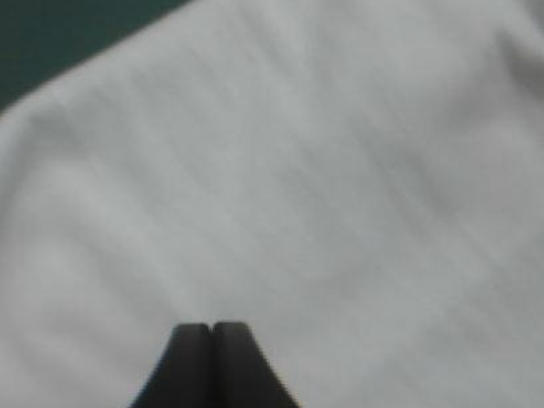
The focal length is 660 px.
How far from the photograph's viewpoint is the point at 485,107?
0.232m

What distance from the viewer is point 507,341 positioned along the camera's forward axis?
0.221 meters

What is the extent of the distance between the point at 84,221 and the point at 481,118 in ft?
0.445

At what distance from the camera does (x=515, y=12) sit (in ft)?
0.786

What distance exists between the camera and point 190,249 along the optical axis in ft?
0.662

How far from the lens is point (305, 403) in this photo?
0.204m

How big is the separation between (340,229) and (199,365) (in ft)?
0.401

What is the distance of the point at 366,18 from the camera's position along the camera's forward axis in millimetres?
226

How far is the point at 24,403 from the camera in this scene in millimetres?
185

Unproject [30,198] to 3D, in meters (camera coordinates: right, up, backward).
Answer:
(-0.072, 0.002, -0.191)

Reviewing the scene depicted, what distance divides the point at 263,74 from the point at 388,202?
2.30 inches

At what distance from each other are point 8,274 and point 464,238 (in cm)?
14.4

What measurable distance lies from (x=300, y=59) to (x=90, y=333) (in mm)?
111

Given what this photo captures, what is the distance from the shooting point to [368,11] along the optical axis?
0.226m

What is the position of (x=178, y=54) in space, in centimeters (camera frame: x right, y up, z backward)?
(-3.0, 4.9, -21.2)

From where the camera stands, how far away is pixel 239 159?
21.1 cm

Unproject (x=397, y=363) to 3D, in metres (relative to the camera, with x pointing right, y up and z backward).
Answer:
(0.039, -0.050, -0.212)

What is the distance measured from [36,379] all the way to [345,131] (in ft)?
0.402
